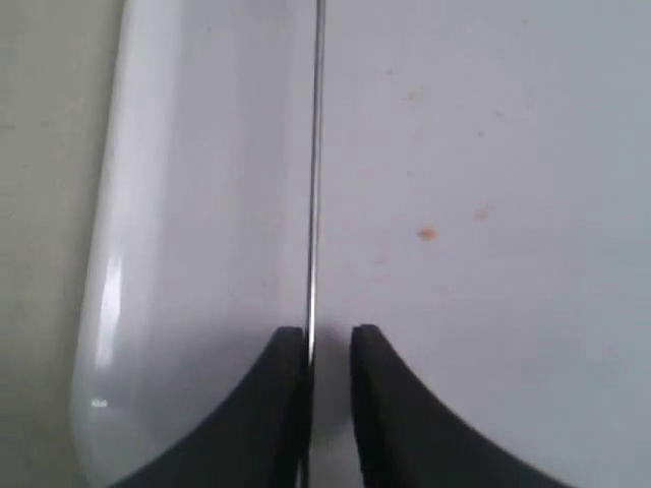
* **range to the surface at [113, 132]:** 16.6 cm.
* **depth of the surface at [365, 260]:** 13.3 cm.
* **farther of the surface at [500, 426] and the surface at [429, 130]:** The surface at [429, 130].
